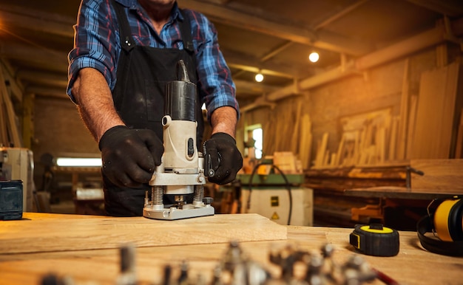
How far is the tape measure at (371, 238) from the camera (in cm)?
79.9
